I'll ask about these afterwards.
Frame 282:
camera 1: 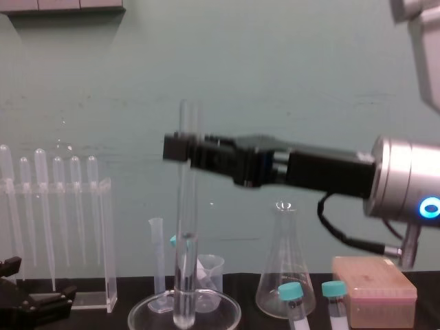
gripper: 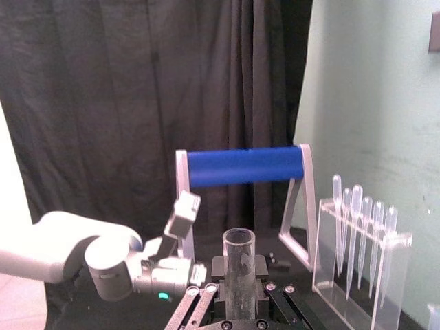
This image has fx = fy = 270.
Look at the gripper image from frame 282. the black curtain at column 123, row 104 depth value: 115.9 centimeters
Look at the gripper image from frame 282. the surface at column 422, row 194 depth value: 72.1 centimeters
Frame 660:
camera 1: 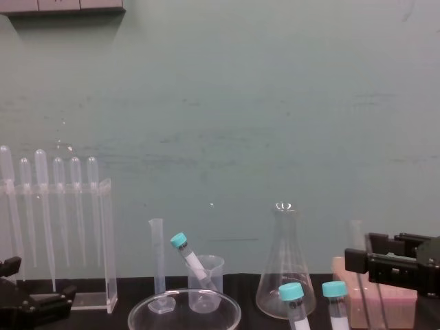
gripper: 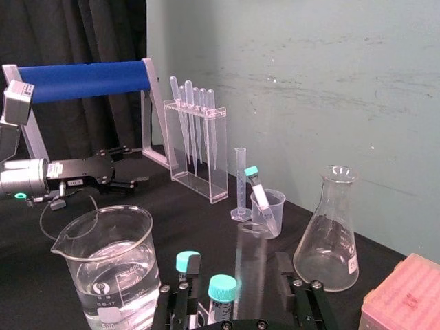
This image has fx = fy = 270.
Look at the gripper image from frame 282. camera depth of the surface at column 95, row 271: 36.0 centimeters
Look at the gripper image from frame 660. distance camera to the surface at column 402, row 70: 55.4 centimeters
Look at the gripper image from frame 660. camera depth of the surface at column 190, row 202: 55.7 centimeters
